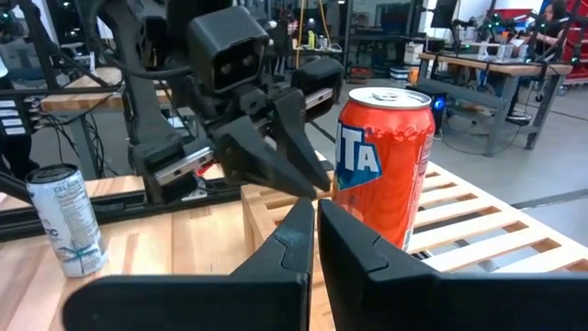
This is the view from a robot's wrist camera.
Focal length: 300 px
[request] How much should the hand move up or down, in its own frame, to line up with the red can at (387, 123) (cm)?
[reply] You need 1.5 centimetres up.
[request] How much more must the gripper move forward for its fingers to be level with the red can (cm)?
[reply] 8.1 centimetres from the fingertips.
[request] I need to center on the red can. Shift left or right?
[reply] From what I can see, right.
